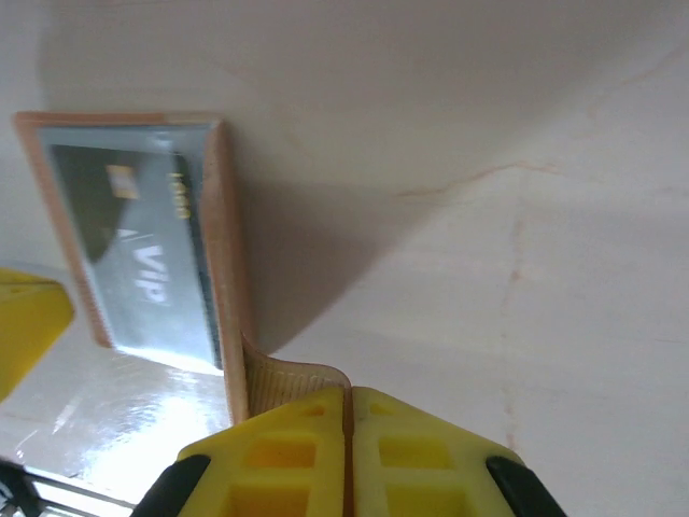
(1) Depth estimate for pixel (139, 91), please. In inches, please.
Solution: About 5.3 inches from the camera.
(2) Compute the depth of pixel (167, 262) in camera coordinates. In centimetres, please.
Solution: That's 15.0 centimetres.
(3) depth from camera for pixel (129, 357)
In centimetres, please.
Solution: The camera is 20.2 centimetres from pixel (129, 357).
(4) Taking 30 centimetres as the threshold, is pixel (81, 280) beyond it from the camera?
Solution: no
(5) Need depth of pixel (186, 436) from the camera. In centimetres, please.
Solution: About 22.3 centimetres from the camera.
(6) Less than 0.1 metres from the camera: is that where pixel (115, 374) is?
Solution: no
